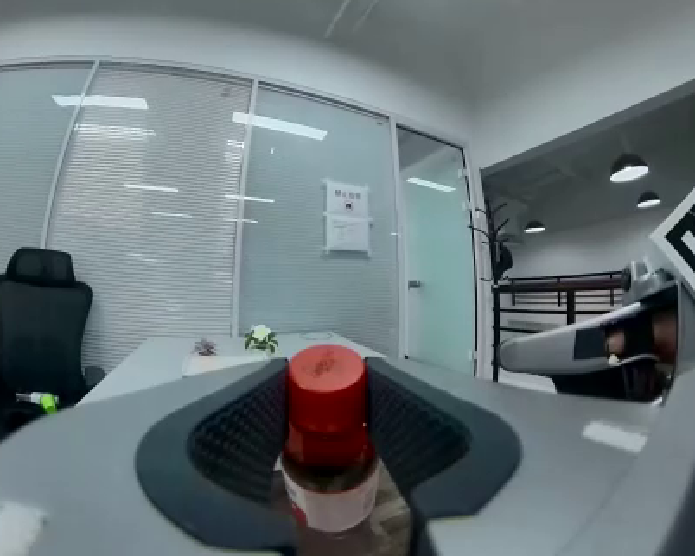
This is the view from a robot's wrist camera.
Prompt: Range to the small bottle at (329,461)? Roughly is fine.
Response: 0.1 meters.

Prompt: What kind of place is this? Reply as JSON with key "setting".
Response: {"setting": "office"}

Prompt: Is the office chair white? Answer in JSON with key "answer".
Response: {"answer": "no"}

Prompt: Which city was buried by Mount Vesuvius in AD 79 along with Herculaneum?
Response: Pompeii was buried along with Herculaneum when Mount Vesuvius erupted in AD 79.

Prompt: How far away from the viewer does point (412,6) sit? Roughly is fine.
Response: 1.6 meters.

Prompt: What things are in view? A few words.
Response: Red-capped bottle, gripper, office chair, small plants, glass wall, door, hanging lamps

